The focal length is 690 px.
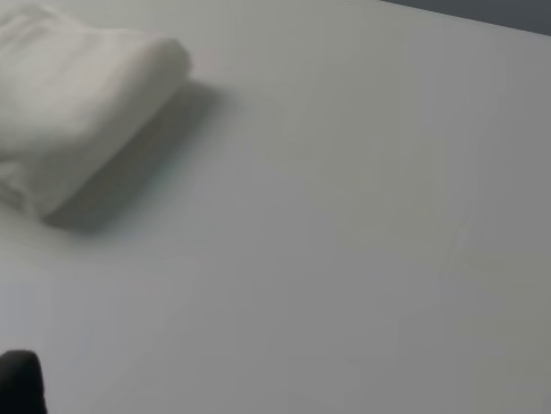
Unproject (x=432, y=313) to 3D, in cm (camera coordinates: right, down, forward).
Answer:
(9.6, 6.5, 42.1)

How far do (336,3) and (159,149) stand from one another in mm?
233

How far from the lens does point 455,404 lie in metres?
0.385

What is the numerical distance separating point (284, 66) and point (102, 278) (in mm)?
237

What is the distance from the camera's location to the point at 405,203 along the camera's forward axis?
476 millimetres

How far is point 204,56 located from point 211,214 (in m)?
0.170

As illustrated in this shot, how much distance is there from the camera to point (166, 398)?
15.22 inches

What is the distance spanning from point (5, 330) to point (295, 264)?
176 millimetres

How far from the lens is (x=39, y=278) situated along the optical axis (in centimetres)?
43.4

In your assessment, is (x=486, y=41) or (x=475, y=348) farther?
(x=486, y=41)

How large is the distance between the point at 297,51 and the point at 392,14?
102 millimetres

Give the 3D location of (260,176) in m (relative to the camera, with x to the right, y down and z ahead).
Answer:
(-0.011, -0.022, 0.490)

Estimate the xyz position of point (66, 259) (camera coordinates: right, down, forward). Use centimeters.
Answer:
(-13.2, 3.3, 44.3)

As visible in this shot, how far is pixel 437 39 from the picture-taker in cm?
59.3

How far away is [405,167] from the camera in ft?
1.632

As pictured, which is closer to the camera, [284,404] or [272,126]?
[284,404]

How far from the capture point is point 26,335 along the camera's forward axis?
41.0 centimetres

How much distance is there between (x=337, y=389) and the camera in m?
0.390

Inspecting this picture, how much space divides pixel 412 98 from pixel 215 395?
0.285m

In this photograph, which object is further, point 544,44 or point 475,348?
point 544,44

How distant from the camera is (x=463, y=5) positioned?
729mm
